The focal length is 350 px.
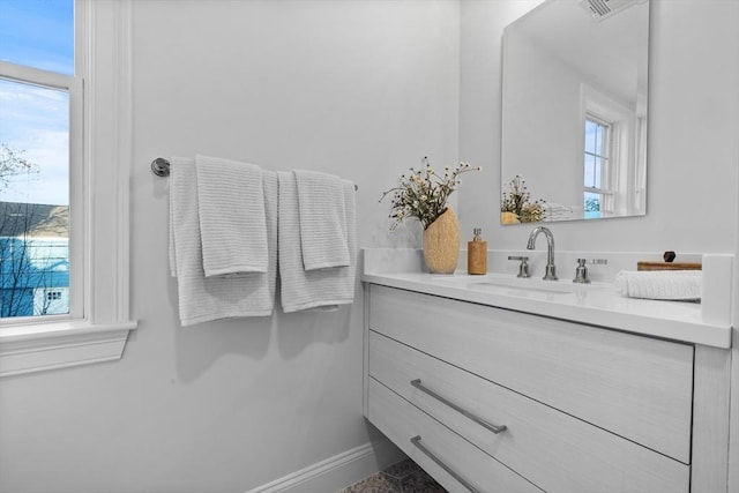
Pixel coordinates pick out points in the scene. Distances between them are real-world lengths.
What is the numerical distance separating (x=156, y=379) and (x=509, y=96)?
1.68 metres

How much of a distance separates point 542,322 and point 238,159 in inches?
40.1

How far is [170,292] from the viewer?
1.09 meters

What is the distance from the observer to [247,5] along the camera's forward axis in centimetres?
120

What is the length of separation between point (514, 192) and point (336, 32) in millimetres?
968

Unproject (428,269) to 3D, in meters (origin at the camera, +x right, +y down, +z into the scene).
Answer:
(0.26, 0.10, 1.54)

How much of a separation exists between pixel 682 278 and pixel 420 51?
1362 mm

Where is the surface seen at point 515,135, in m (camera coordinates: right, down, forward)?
(0.62, -0.47, 1.49)

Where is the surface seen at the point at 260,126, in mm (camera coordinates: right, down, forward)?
(-379, -417, 1232)

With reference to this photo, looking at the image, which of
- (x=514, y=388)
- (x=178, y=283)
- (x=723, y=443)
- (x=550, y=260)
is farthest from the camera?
(x=550, y=260)

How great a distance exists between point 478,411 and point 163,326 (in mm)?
944

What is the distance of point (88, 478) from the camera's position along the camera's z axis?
0.99m

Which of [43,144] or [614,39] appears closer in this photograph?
[43,144]

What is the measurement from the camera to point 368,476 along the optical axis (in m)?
1.49

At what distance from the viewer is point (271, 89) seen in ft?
4.13

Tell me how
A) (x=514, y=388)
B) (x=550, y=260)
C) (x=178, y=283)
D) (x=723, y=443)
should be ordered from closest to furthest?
(x=723, y=443), (x=514, y=388), (x=178, y=283), (x=550, y=260)

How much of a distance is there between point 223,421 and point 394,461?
31.1 inches

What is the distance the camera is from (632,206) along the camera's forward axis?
44.2 inches

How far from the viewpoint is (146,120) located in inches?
41.0

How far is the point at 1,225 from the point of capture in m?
0.93

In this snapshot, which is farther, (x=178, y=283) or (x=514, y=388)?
(x=178, y=283)

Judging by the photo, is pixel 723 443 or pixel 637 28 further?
pixel 637 28

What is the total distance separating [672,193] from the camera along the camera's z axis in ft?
3.40
